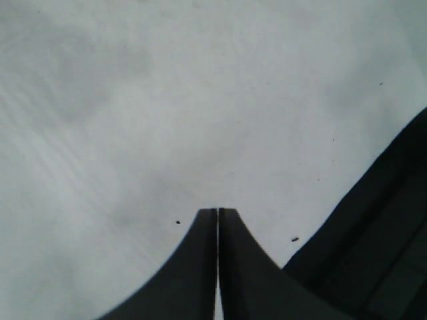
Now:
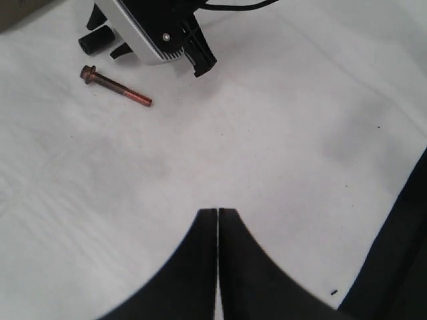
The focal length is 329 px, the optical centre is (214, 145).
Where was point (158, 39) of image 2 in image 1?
moved
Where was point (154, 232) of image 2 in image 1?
[128, 154]
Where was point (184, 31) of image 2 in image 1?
moved
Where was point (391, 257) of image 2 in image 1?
[353, 215]
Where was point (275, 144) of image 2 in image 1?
[277, 81]
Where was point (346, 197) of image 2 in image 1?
[330, 152]
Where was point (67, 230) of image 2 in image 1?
[23, 133]
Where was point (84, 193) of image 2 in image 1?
[49, 92]
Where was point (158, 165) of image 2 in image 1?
[145, 77]
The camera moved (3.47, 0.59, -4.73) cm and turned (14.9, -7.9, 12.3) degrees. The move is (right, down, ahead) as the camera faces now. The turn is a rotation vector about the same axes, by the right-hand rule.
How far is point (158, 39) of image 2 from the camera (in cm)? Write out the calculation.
Same point in image 1: it moved, so can't triangulate
Estimated depth ≈ 24.6 cm
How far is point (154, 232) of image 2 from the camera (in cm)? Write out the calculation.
Same point in image 1: (128, 154)
Lens distortion: small
With the camera's turn undone = (128, 154) rotated by (-14.9, 7.9, -12.3) degrees = (185, 254)
Shift in x = 185 - 154 = 31 px
Pixels from centre = 185 - 214 = -29 px
Depth = (focal length * move right - pixels from centre * move ahead) / shift = (329 * 3.47 - (-29) * (-4.73)) / 31 = (1141.63 - 137.17) / 31 = 1004.46 / 31 = 32.4 cm
